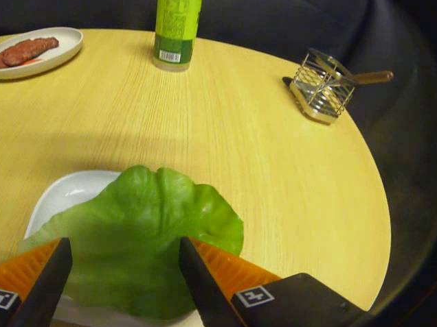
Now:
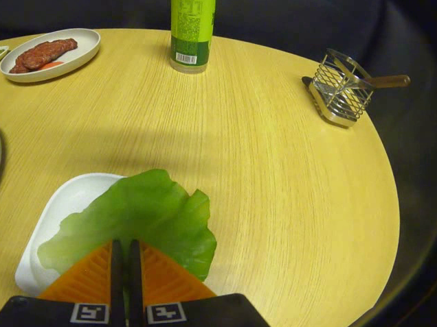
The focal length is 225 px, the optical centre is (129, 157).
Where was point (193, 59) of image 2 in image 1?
[176, 57]
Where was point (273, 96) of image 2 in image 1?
[255, 94]
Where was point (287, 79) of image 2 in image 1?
[268, 78]
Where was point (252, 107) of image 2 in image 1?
[236, 105]
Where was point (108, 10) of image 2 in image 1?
[90, 11]
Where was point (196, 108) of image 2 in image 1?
[180, 105]
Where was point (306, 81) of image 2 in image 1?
[286, 80]
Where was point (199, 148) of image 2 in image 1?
[186, 143]
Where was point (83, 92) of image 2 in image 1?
[64, 88]
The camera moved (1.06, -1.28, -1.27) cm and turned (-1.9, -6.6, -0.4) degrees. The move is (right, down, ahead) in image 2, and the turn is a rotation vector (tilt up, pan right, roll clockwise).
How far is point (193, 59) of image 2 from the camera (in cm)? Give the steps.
Same point in image 1: (176, 57)
Lens distortion: too large to triangulate
Estimated depth ~ 30.7 cm
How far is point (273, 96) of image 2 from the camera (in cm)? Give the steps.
Same point in image 1: (255, 94)
Lens distortion: too large to triangulate
Estimated depth ~ 29.4 cm
